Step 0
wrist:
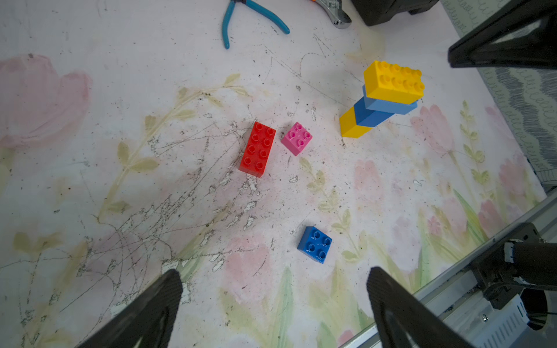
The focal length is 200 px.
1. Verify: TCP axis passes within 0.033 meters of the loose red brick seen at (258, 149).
yes
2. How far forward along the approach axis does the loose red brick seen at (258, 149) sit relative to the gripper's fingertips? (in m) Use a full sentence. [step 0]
The loose red brick seen at (258, 149) lies ahead of the gripper tips, along the gripper axis, by 0.178 meters.
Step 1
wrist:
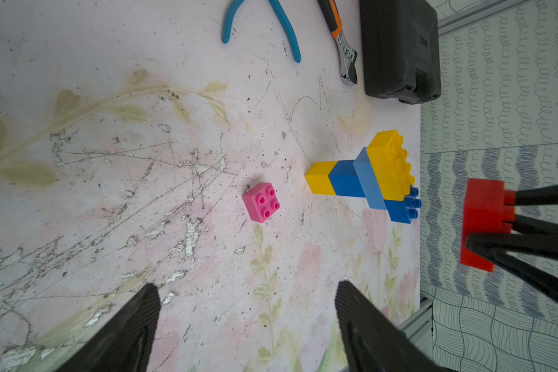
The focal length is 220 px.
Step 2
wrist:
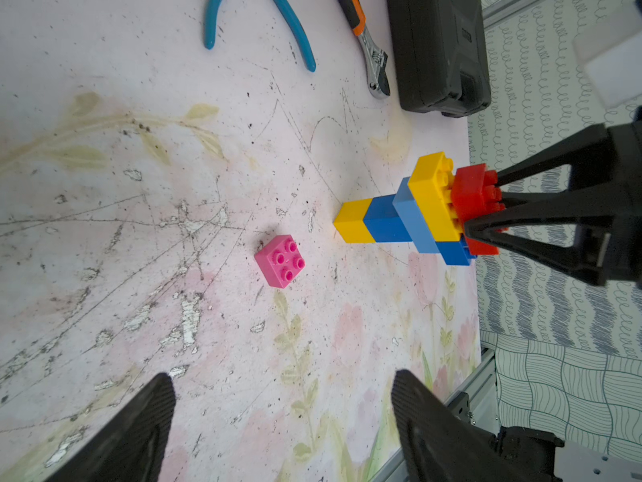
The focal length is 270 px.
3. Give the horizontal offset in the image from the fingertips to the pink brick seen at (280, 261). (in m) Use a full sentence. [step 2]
Compared with the fingertips, the pink brick seen at (280, 261) sits off to the side by 0.002 meters to the left.
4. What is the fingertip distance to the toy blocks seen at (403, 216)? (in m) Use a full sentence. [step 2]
The separation between the fingertips and the toy blocks seen at (403, 216) measures 0.189 meters.
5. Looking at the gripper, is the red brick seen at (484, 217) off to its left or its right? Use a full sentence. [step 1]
Relative to the end effector, the red brick seen at (484, 217) falls on the right.
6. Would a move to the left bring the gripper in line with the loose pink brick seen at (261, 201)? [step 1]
no
